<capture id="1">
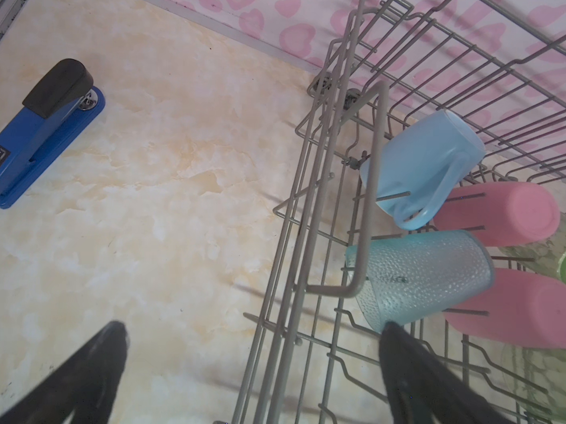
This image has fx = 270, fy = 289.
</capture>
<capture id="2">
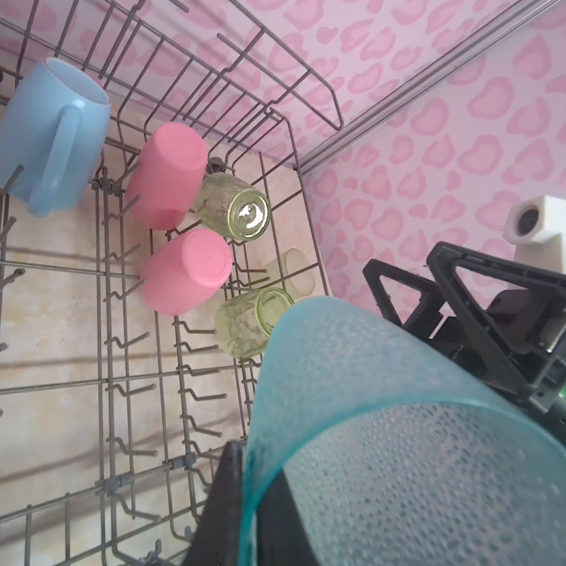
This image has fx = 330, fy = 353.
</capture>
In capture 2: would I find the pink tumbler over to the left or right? left
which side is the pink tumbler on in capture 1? right
